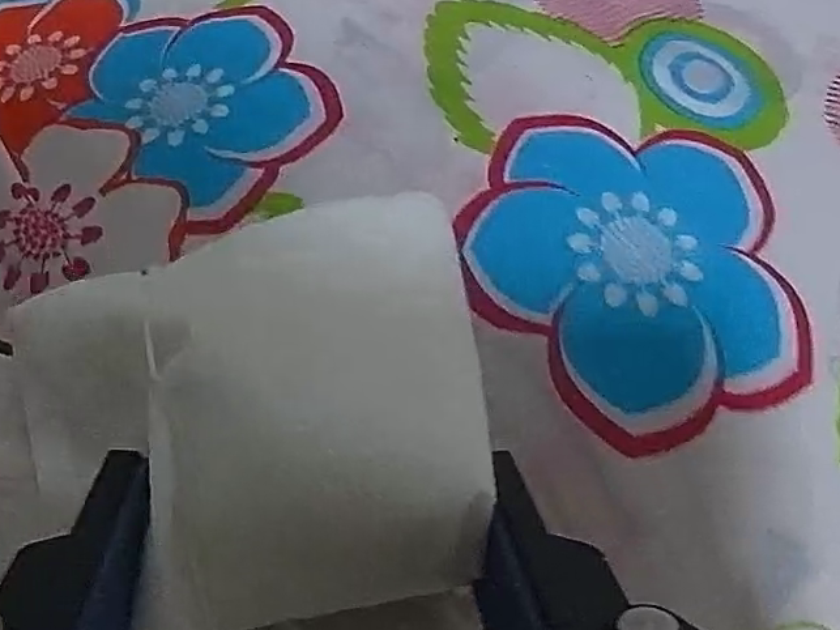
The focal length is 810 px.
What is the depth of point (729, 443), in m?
0.133
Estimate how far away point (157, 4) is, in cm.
22.5
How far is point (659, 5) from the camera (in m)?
0.211
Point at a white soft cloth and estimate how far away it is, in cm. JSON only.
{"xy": [297, 375], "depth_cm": 11.1}
